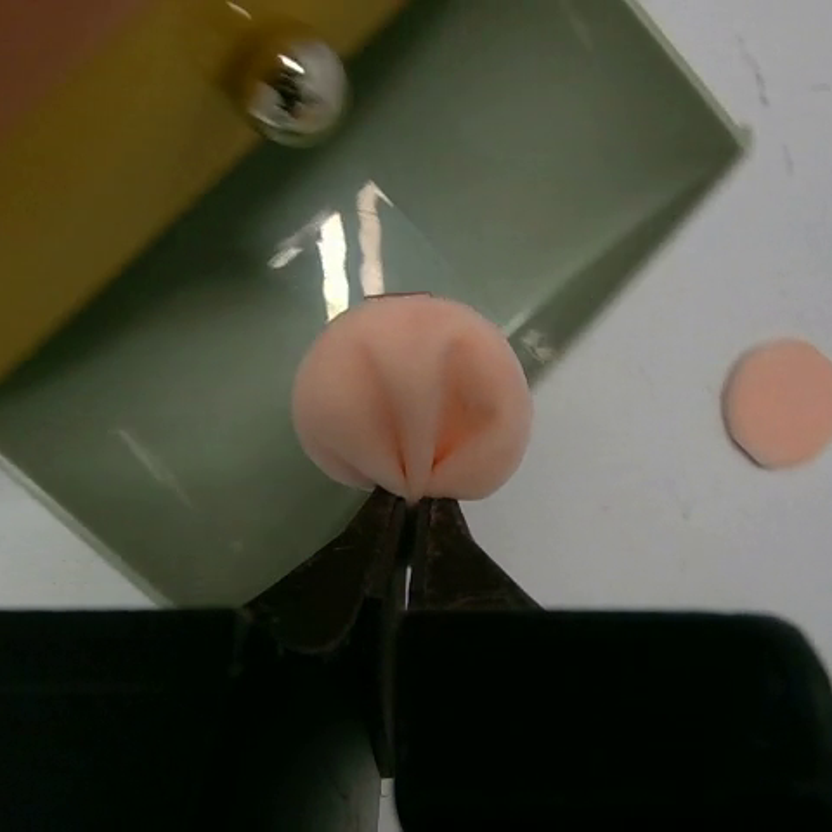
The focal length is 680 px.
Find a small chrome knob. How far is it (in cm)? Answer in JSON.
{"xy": [293, 91], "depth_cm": 13.2}
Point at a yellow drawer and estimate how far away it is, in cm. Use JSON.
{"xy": [51, 208], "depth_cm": 11.9}
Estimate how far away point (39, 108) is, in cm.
9.7
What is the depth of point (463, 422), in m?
0.136
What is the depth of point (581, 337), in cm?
29.6
